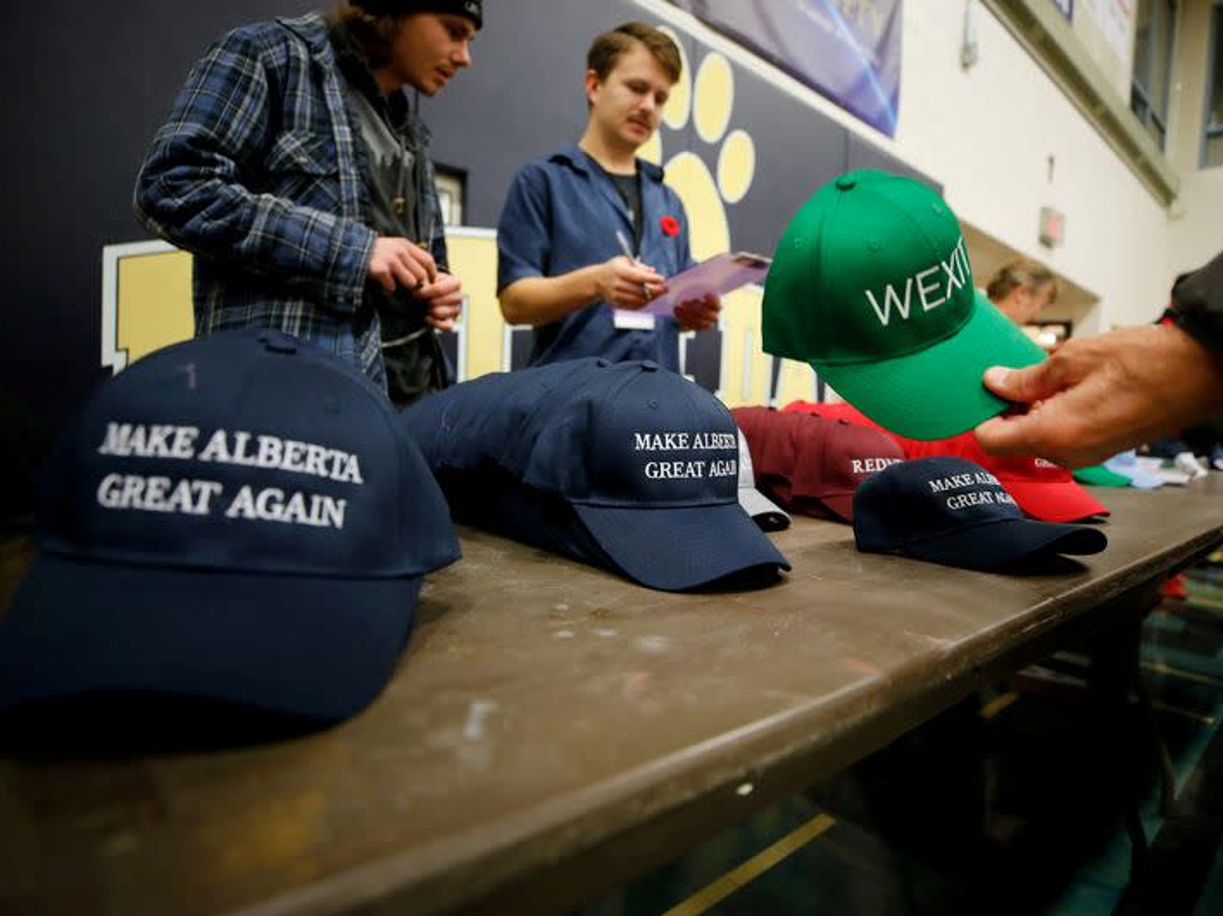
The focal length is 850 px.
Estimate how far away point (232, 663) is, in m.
0.698
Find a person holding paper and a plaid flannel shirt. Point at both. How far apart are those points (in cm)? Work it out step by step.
Person holding paper: at (601, 219), depth ≈ 216.8 cm
Plaid flannel shirt: at (269, 190), depth ≈ 159.0 cm
Difference in the image plane ≈ 59.5 cm
Depth difference = 216.8 − 159.0 = 57.8 cm
Distance = √(difference in the image plane² + depth difference²) = √(59.5² + 57.8²) = 83.0 cm
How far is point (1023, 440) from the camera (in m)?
1.204
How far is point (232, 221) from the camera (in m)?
1.444
